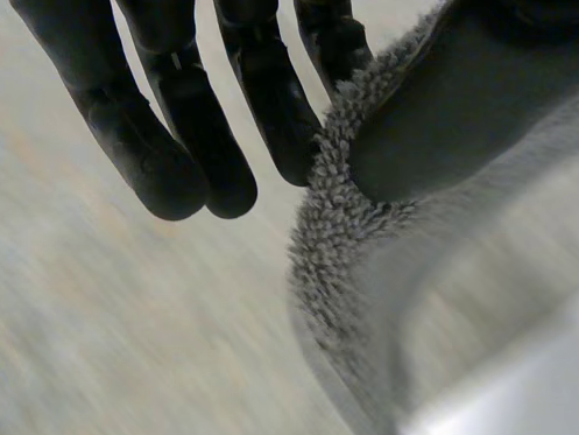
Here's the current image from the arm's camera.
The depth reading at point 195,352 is 0.59 metres.
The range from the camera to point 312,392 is 0.59 metres.
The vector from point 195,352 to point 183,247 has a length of 0.14 metres.
